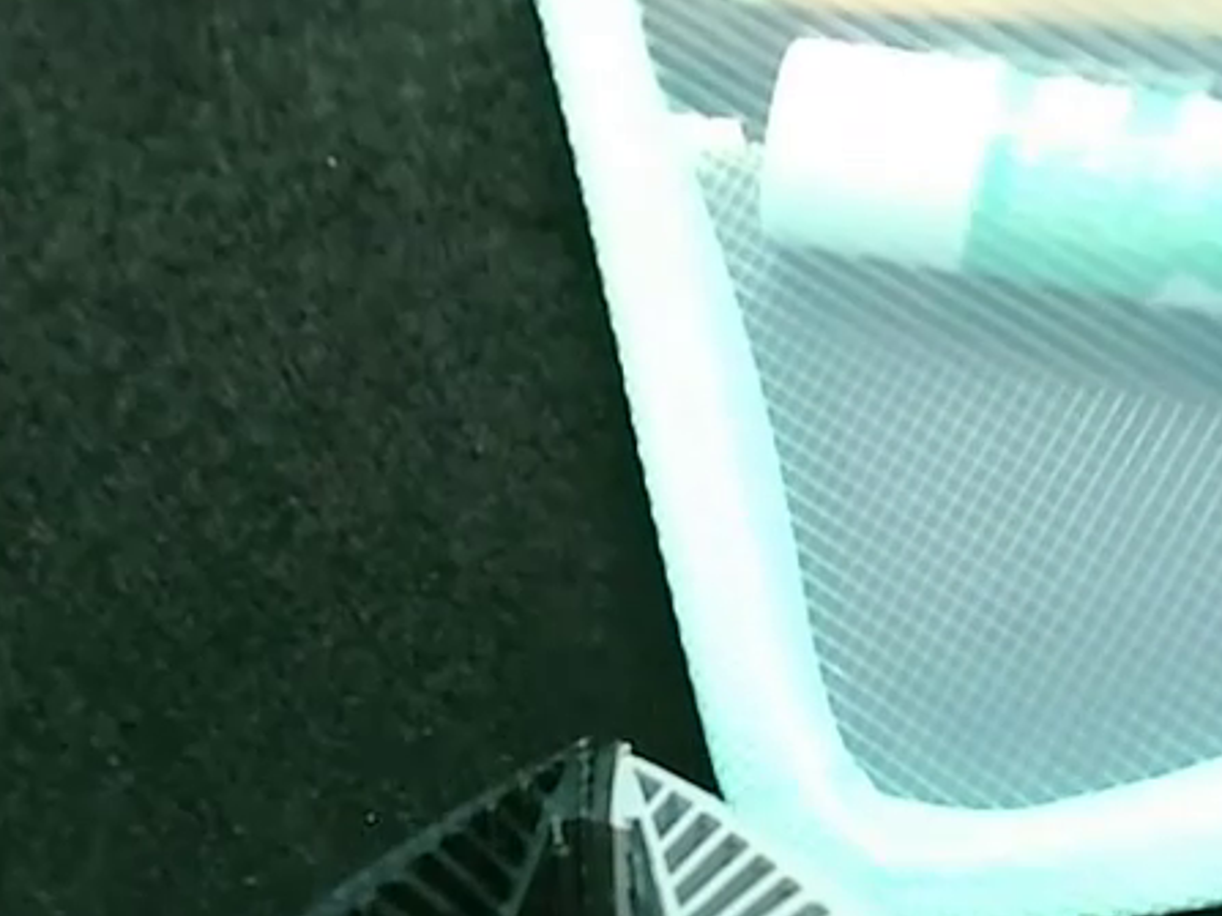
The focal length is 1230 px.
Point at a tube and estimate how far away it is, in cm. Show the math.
Location: (1149, 195)
Edge pixels: (1167, 302), (1201, 92)
Apparent span = sqrt((1201 - 1167)^2 + (302 - 92)^2) = 213 px
Physical span: about 2.4 cm
Depth = focal length * physical span / apparent span = 1230 * 2.4 / 213 = 13.9 cm
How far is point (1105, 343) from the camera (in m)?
0.156
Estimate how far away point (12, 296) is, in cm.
17.3
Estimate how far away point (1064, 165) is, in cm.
14.8
